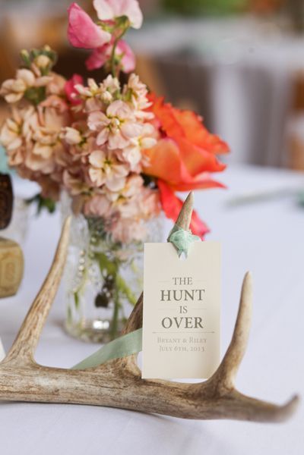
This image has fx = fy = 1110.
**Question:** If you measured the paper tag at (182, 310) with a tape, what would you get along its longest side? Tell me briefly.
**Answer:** Around 90 millimetres, longest side.

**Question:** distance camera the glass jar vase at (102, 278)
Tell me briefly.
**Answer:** 903 millimetres.

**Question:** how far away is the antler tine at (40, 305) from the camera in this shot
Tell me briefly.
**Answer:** The depth is 802 millimetres.

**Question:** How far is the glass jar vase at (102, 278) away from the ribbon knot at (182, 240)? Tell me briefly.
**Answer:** Straight line: 180 millimetres.

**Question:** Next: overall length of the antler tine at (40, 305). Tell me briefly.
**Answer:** It measures roughly 112 millimetres.

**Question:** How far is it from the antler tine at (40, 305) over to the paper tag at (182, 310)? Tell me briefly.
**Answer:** Around 119 millimetres.

